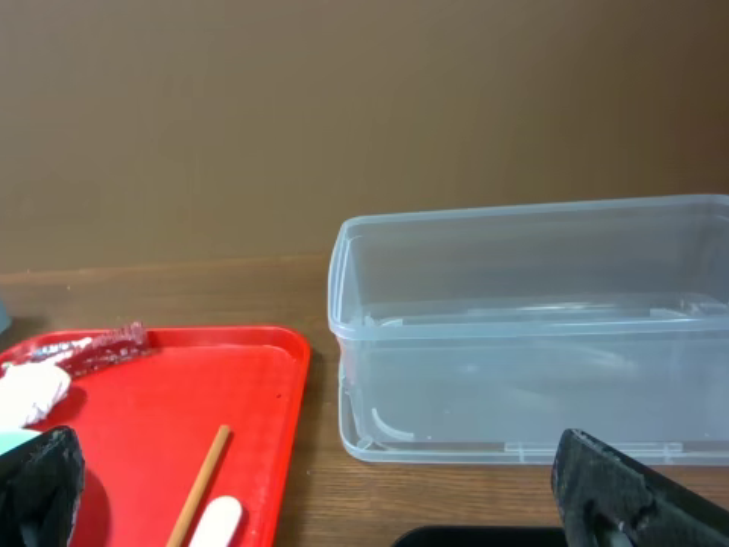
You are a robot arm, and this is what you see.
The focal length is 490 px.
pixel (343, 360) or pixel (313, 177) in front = pixel (343, 360)
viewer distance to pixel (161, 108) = 546 millimeters
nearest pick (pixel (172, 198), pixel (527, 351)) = pixel (527, 351)
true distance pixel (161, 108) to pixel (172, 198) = 109 millimeters
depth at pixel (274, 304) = 519 millimeters
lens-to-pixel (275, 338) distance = 443 millimeters
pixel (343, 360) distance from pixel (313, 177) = 328 millimeters
